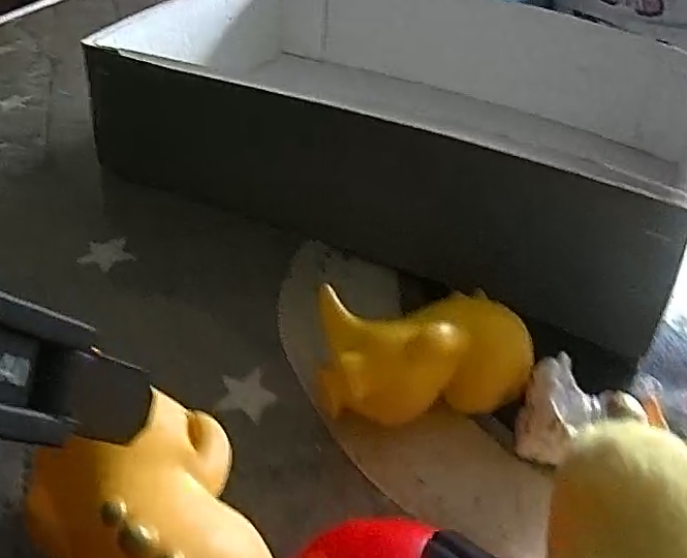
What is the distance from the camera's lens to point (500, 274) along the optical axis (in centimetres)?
29.5

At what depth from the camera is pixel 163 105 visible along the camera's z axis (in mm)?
333

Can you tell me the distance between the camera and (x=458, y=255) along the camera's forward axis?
0.30m

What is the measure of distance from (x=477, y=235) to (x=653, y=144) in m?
0.18

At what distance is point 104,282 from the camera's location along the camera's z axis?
304mm

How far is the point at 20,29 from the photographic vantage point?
1.973 ft

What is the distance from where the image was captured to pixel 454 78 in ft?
1.48

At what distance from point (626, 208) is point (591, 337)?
0.06 metres

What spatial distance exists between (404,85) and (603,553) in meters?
0.35

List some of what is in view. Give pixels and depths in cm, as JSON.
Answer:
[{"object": "pale yellow plush", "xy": [649, 517], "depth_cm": 15.7}]

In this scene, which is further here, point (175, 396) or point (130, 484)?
point (175, 396)

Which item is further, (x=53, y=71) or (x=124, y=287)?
(x=53, y=71)

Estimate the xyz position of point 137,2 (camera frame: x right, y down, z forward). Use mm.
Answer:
(-178, -257, 655)

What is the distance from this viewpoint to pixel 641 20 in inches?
57.91

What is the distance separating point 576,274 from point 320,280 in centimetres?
10.3

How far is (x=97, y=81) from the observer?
345mm

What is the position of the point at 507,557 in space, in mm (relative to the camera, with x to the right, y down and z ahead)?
(51, 80, 213)

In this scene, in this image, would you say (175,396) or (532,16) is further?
(532,16)
